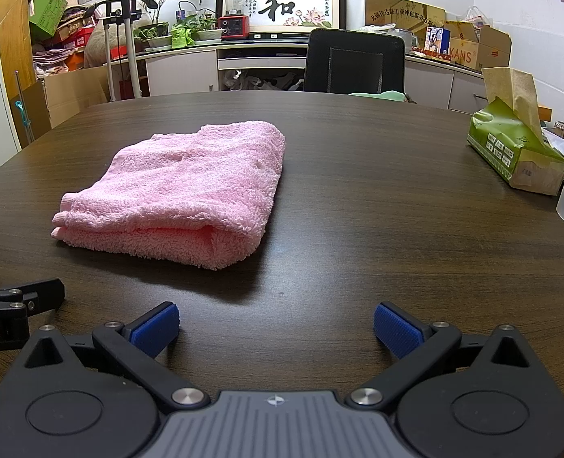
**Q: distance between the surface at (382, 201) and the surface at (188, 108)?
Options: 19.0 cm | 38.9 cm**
38.9 cm

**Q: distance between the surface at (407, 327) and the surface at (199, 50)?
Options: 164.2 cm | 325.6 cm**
164.2 cm

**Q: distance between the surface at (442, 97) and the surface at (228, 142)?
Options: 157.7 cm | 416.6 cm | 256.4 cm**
157.7 cm

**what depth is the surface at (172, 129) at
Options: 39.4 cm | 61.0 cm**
39.4 cm

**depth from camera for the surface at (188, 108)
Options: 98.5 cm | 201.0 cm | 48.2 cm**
48.2 cm

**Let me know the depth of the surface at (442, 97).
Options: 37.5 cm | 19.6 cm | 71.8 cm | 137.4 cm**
137.4 cm

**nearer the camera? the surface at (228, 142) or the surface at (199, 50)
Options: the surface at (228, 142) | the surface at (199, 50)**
the surface at (228, 142)

